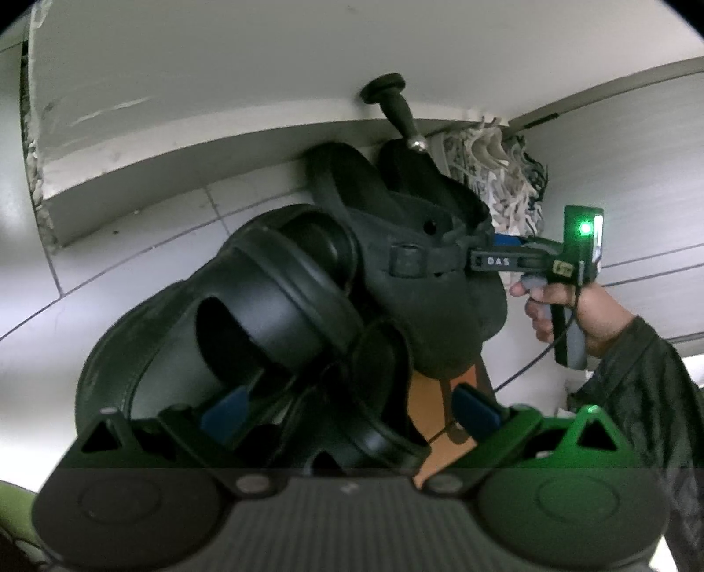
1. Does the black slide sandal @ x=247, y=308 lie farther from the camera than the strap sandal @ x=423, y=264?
Nope
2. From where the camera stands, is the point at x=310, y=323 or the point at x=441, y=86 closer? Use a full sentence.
In the comparison between the point at x=310, y=323 and the point at x=441, y=86, the closer to the camera is the point at x=310, y=323.
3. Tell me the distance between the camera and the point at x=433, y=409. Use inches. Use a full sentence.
As far as I can tell, the point at x=433, y=409 is 15.3 inches from the camera.
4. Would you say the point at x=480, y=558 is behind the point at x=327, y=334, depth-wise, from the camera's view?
Nope
